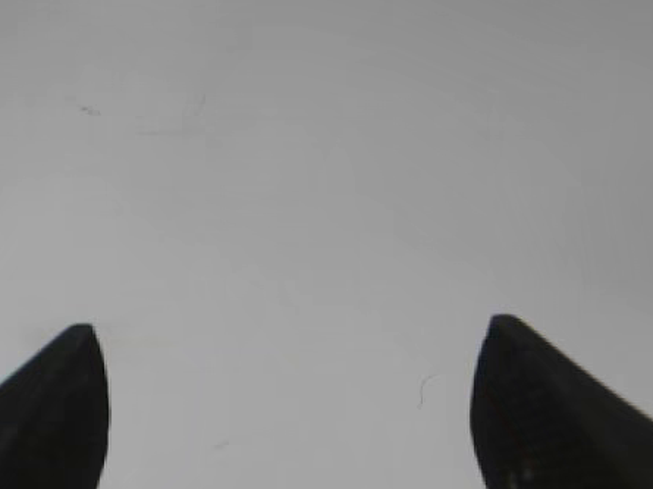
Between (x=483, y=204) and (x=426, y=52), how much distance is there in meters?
0.137

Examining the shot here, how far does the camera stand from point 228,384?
34.4 centimetres

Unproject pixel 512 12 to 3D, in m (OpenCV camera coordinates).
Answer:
(0.139, -0.174, 0.543)

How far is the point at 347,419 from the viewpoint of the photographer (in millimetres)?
341

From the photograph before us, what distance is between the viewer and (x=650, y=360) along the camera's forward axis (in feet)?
1.246

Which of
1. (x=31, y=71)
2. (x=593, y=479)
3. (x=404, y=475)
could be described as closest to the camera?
(x=593, y=479)

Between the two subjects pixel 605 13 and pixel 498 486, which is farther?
pixel 605 13

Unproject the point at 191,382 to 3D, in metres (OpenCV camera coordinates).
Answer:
(-0.064, 0.066, 0.343)

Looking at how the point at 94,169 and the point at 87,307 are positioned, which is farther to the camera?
the point at 94,169

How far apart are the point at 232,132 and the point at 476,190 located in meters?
0.152

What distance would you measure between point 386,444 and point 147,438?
0.109 meters

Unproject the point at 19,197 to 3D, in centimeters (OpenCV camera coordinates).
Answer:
(-16.9, -2.6, 39.3)

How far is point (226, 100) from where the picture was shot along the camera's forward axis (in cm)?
45.6

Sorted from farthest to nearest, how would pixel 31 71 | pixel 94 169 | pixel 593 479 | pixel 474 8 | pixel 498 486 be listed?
pixel 474 8, pixel 31 71, pixel 94 169, pixel 498 486, pixel 593 479

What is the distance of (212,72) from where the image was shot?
47.0 cm

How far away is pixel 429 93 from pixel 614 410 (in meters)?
0.409

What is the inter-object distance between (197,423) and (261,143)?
181 mm

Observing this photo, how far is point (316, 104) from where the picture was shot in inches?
18.20

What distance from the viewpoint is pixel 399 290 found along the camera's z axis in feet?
1.270

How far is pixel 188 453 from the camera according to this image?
0.323 metres

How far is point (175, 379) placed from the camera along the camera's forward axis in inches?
13.47

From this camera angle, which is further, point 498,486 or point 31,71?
point 31,71

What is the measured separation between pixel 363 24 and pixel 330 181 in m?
0.152
